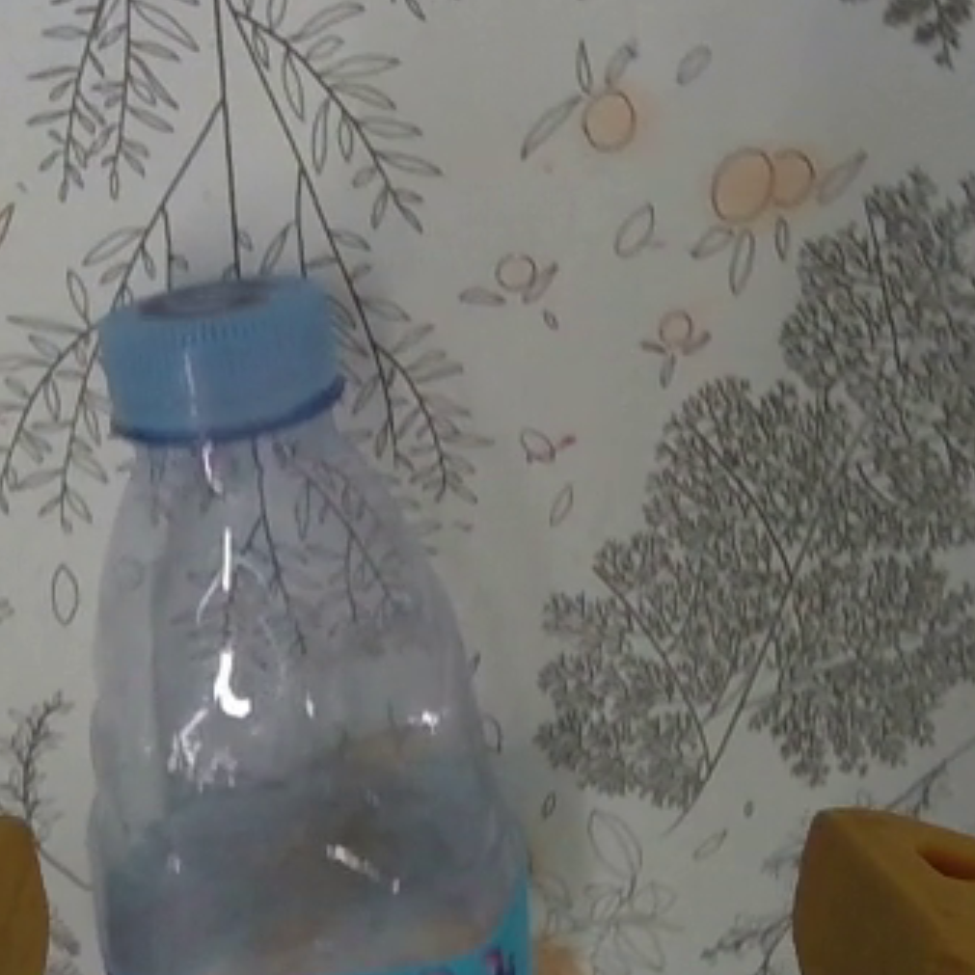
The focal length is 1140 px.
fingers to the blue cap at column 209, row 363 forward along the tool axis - 6.4 centimetres
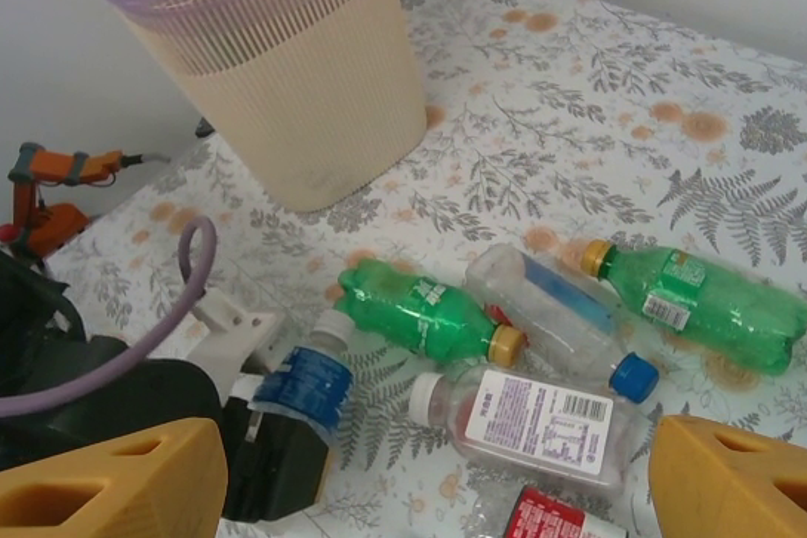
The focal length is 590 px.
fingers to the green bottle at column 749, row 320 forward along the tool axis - 25.8 centimetres
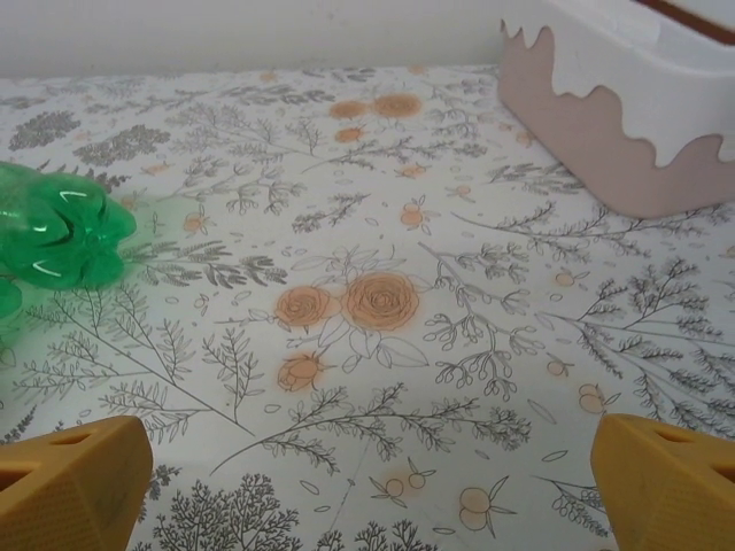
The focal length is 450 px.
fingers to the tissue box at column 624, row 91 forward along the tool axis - 17.2 centimetres
